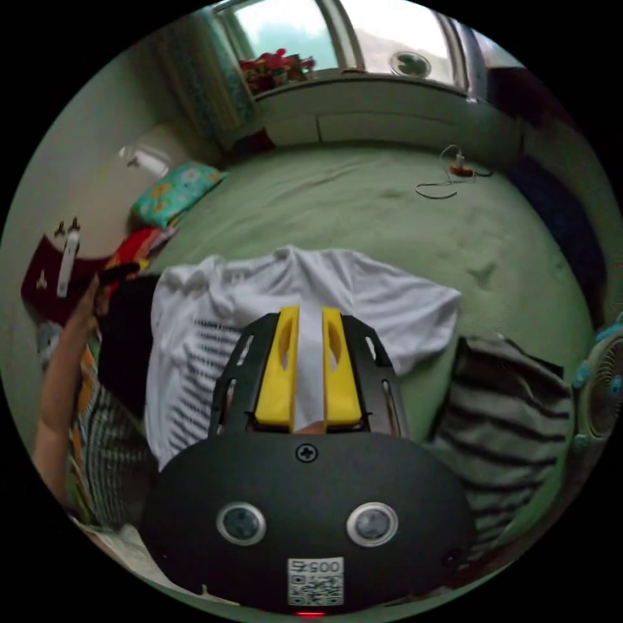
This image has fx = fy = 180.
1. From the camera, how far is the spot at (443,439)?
0.134 m
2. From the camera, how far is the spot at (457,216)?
0.365 m
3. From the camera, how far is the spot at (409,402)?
0.216 m
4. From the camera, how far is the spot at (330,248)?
0.378 m
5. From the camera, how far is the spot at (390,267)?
0.324 m
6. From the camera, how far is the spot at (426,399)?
0.212 m
